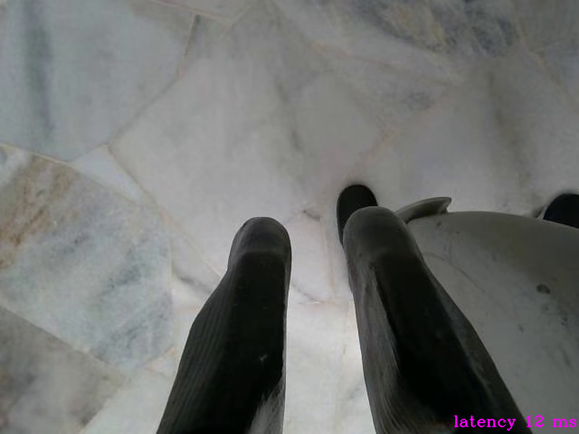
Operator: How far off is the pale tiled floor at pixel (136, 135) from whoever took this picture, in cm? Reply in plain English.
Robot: About 64.7cm.
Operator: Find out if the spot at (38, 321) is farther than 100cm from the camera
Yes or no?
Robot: no
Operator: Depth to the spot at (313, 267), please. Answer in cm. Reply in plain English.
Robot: Approximately 64.5cm.
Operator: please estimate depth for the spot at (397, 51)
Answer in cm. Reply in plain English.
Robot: Around 59.2cm.
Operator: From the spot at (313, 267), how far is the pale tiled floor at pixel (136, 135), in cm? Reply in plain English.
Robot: I get 39.0cm.
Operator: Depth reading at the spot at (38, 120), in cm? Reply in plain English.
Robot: The camera is 66.2cm from the spot at (38, 120).
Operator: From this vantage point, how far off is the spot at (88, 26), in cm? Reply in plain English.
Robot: That's 63.3cm.
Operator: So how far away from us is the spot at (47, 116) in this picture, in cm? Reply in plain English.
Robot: Depth: 66.0cm.
